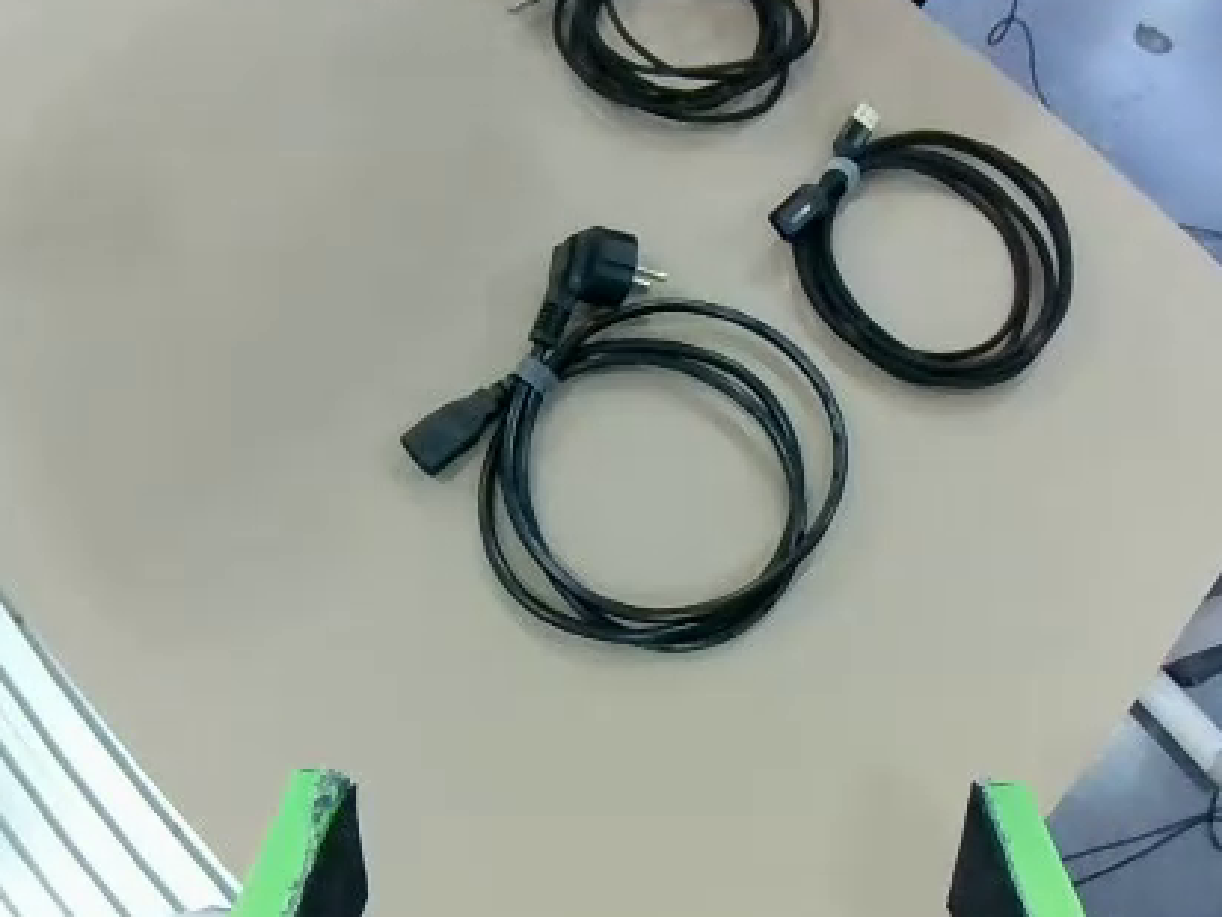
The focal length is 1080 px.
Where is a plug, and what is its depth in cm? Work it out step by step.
Position in the image: (455, 425)
Edge pixels: (413, 460), (506, 387)
Size in pixels = √((506 - 413)² + (460 - 387)²) = 118 px
Actual size ≈ 5.5 cm
Depth = focal length · actual size / size in pixels = 1080 · 5.5 / 118 = 50.3 cm
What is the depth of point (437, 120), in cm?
55.1
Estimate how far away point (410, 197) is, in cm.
53.5
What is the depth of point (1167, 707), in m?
1.368
